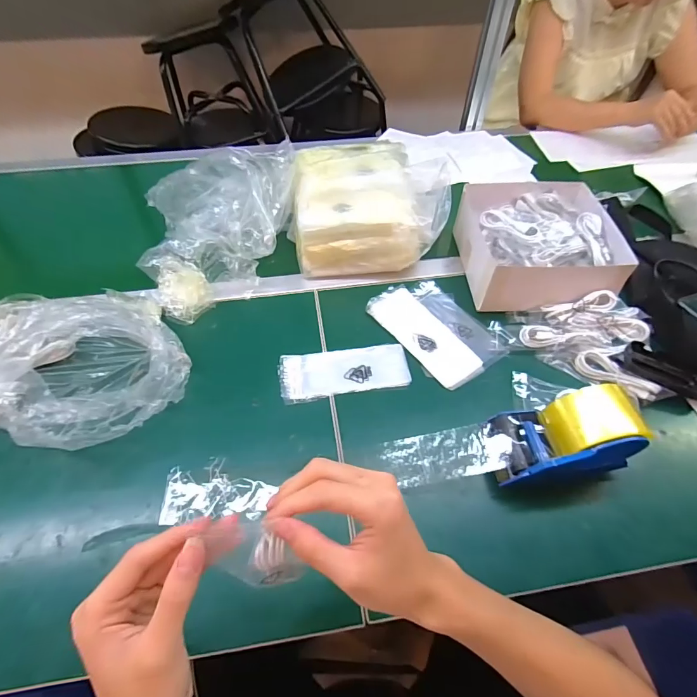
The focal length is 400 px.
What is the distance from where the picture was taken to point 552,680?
0.310m

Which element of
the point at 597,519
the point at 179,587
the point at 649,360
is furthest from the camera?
the point at 649,360

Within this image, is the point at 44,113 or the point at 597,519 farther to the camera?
the point at 44,113

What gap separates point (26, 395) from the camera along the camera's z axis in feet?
1.626

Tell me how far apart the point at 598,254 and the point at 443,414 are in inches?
14.07

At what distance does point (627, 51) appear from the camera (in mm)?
1045

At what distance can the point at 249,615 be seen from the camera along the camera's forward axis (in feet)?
1.264

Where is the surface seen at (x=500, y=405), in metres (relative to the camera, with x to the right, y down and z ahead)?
(0.193, 0.073, 0.511)

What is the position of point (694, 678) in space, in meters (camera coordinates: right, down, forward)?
(0.770, 0.733, 0.892)

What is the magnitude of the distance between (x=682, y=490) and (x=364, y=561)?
431 mm

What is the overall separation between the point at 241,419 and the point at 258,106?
1266 mm

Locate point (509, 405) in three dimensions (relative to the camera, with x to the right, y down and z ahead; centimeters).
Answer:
(20.4, 7.2, 51.1)

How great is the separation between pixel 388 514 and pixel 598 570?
0.295 meters

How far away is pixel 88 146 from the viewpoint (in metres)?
1.432

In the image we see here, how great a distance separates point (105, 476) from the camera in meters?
0.484

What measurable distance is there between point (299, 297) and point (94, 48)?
1.801m

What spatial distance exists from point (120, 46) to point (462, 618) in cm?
226.4

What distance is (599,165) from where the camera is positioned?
0.874m

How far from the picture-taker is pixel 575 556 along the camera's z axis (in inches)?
16.14

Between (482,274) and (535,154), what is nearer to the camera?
(482,274)

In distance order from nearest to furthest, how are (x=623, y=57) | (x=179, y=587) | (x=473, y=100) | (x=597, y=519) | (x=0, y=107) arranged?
1. (x=179, y=587)
2. (x=597, y=519)
3. (x=473, y=100)
4. (x=623, y=57)
5. (x=0, y=107)

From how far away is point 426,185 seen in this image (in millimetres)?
595

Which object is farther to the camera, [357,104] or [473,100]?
[357,104]
